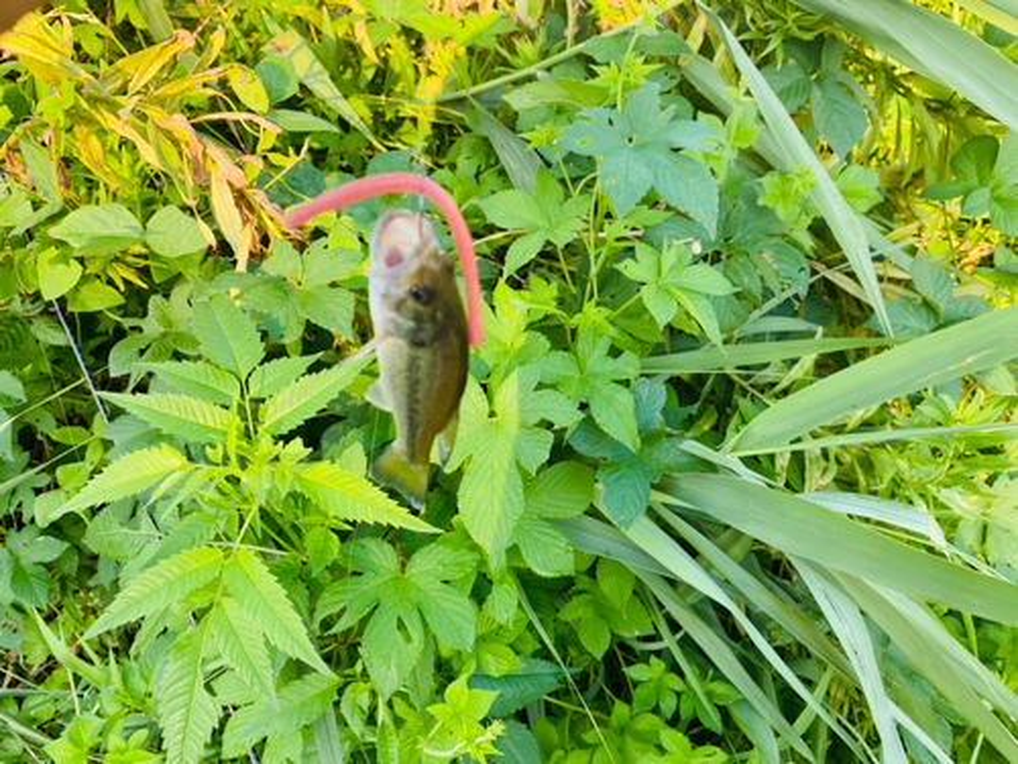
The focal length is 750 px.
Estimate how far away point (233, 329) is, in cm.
36.8
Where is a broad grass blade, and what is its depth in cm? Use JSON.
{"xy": [750, 355], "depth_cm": 48.3}
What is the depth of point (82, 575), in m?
0.546
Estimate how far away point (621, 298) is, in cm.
49.1
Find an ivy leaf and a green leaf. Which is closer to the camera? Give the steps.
Ivy leaf: pixel (648, 155), depth ≈ 39.9 cm
Green leaf: pixel (825, 186), depth ≈ 45.3 cm
Comparison: 39.9 < 45.3
Closer: ivy leaf
